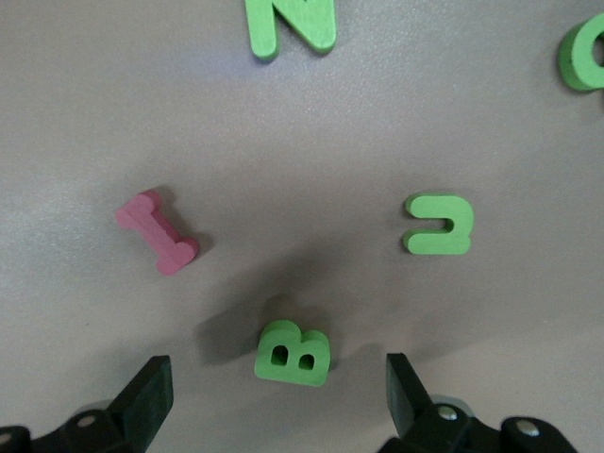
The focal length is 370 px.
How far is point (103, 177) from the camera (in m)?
0.142
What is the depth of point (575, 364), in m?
0.162
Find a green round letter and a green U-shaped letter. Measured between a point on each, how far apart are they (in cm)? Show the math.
Green round letter: at (585, 57), depth ≈ 12.2 cm
Green U-shaped letter: at (459, 225), depth ≈ 13.7 cm
Gap across the image ≈ 6.7 cm
Depth gap = 13.7 - 12.2 = 1.5 cm
Total distance = √(gap across the image² + depth gap²) = √(6.7² + 1.5²) = 6.9 cm
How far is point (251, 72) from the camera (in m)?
0.131
